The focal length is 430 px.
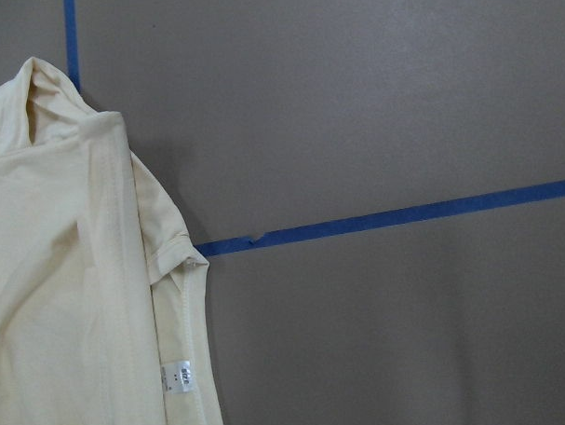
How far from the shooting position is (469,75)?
11.36 inches

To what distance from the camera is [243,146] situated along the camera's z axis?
313mm

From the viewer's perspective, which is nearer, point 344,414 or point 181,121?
point 344,414

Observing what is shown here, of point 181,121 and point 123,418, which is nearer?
point 123,418

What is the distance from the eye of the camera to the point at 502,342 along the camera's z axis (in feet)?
0.857

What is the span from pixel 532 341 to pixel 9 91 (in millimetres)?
427

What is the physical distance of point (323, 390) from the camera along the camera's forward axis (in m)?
0.275

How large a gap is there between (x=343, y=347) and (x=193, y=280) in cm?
11.1

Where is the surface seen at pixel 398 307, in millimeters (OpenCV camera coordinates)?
(74, 60, 275)

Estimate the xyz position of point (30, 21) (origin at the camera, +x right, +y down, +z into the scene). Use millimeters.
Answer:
(-218, -165, 369)

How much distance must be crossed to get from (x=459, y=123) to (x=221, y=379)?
0.231m

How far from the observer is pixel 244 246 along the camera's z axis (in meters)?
0.300

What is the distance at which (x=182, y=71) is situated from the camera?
0.333 meters

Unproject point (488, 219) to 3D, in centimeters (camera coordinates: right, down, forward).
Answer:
(13.1, 0.4, 27.5)

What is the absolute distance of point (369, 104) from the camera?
298 millimetres

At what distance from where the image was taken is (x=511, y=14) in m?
0.293

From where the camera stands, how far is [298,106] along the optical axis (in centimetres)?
31.0

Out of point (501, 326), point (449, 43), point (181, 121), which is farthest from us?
point (181, 121)

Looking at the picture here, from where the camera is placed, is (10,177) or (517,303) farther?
(10,177)

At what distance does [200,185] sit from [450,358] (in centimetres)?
20.2

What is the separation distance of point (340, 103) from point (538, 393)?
0.220m

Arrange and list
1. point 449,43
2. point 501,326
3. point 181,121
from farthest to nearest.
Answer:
point 181,121
point 449,43
point 501,326

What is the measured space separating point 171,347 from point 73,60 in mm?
246
